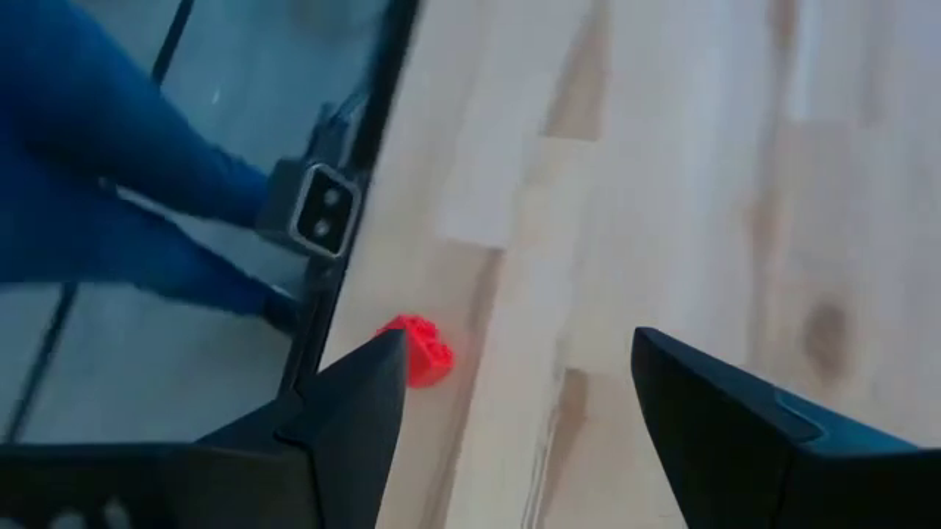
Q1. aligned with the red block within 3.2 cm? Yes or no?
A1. no

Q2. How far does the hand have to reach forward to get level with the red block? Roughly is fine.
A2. 11 cm

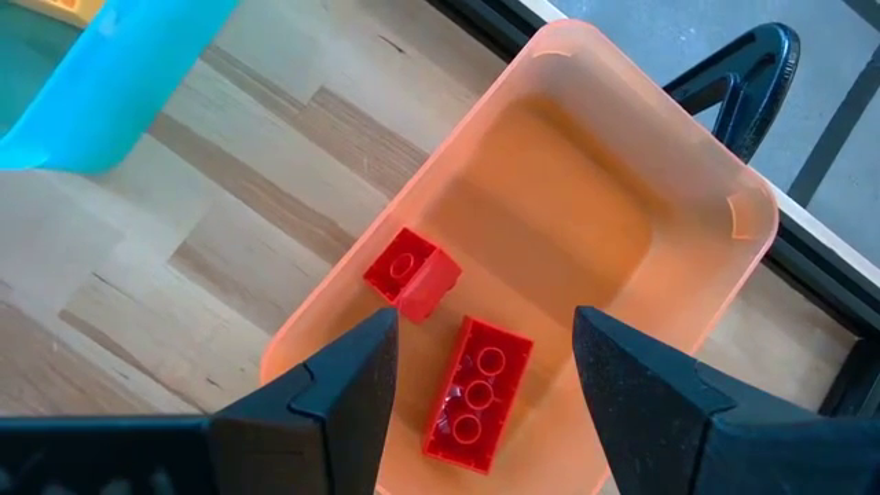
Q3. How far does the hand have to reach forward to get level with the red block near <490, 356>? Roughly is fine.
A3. 8 cm

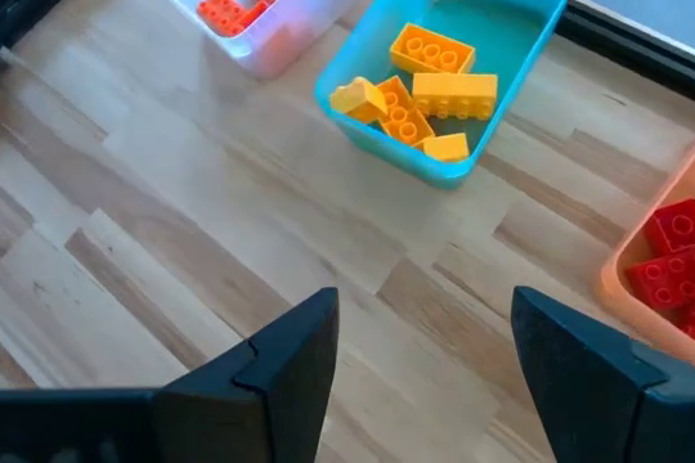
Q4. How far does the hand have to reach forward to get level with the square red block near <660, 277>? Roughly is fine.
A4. 15 cm

